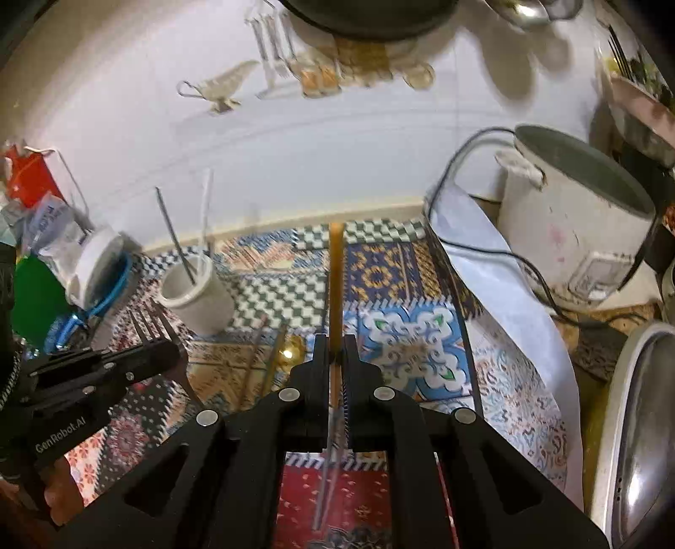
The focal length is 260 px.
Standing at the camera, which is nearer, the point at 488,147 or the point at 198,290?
the point at 198,290

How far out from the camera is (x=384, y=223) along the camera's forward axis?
42.9 cm

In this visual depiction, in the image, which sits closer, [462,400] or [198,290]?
[462,400]

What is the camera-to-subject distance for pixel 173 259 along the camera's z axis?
47.7cm

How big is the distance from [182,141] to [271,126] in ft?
0.504

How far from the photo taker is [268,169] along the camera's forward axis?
0.379 m

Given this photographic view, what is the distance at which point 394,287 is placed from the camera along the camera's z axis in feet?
1.155

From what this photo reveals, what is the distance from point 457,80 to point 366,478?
0.500m

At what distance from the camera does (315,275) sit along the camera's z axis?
0.392 meters

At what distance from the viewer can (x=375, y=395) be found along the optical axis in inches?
2.94

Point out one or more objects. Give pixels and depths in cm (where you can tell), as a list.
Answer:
- fork (156, 319): 38.9 cm
- yellow chopstick (336, 279)
- black cord (451, 162)
- white cooker (573, 228)

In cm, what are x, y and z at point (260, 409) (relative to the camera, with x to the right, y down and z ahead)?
(-2.1, 3.8, 6.8)

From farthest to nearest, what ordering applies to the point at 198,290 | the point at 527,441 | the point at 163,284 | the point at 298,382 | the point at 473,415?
1. the point at 163,284
2. the point at 198,290
3. the point at 527,441
4. the point at 298,382
5. the point at 473,415

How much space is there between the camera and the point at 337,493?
0.628ft

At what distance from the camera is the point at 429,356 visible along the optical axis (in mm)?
277

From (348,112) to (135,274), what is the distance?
542 millimetres

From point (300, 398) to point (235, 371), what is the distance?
270 mm

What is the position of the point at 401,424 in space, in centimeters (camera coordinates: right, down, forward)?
(2.0, 4.0, 6.2)
